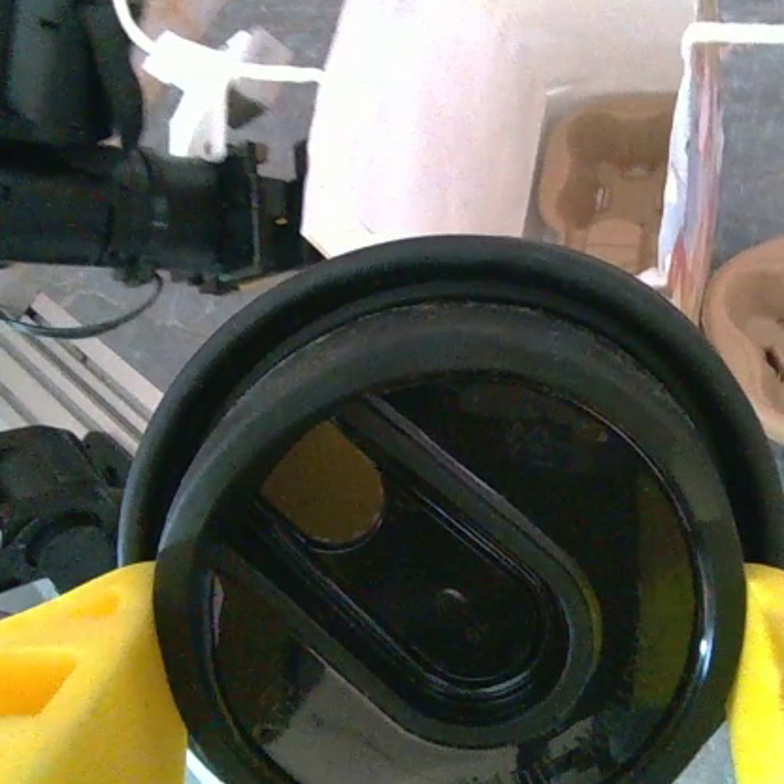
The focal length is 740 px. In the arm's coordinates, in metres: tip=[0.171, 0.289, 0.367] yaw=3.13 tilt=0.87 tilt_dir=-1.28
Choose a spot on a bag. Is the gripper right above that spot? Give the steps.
Bag: at (509, 38)
Where the gripper would land: (462, 608)
Offset right in the image ≈ -0.048 m (measured in the arm's xy plane; from this camera angle, the point appears right of the landing spot)
Offset up in the image ≈ 0.294 m
Image right, in the arm's axes = (cos(yaw), sin(yaw)) = (cos(3.13), sin(3.13)) = (-1.000, 0.012)
Image up, in the arm's axes = (-sin(yaw), cos(yaw)) = (-0.012, -1.000)
Move = offset right × image right + offset up × image up = -0.048 × (-1.000, 0.012) + 0.294 × (-0.012, -1.000) = (0.044, -0.295) m
Target = tip + move = (0.171, 0.289) + (0.044, -0.295) = (0.215, -0.006) m
Length of the move = √(0.044² + (-0.295)²) = 0.298 m
Lined up (within 0.02 m)? 0.298 ≥ 0.02, so no
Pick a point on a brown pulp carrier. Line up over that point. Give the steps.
Brown pulp carrier: at (613, 196)
Where the gripper would land: (462, 608)
Offset right in the image ≈ -0.014 m (measured in the arm's xy plane; from this camera angle, the point appears right of the landing spot)
Offset up in the image ≈ 0.257 m
Image right, in the arm's axes = (cos(yaw), sin(yaw)) = (cos(3.13), sin(3.13)) = (-1.000, 0.012)
Image up, in the arm's axes = (-sin(yaw), cos(yaw)) = (-0.012, -1.000)
Move = offset right × image right + offset up × image up = -0.014 × (-1.000, 0.012) + 0.257 × (-0.012, -1.000) = (0.011, -0.257) m
Target = tip + move = (0.171, 0.289) + (0.011, -0.257) = (0.182, 0.032) m
Length of the move = √(0.011² + (-0.257)²) = 0.257 m
Lined up before the move (within 0.02 m)? 0.257 ≥ 0.02, so no
